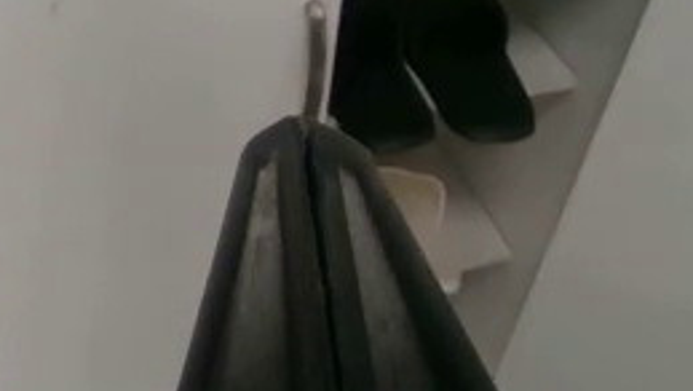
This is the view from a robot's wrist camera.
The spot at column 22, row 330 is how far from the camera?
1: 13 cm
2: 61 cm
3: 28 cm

2

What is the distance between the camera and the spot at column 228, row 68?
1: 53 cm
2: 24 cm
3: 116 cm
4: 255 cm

1

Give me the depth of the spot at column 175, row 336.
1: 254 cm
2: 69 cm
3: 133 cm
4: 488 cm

2

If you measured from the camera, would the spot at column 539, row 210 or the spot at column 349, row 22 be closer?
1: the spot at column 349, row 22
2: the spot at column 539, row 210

1

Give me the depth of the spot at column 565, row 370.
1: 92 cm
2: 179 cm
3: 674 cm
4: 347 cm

1

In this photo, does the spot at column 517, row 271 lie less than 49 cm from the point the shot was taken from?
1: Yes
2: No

2

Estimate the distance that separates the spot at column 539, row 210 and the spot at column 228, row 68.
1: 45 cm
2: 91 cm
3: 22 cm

1

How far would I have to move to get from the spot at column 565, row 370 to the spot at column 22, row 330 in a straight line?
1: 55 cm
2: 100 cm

1

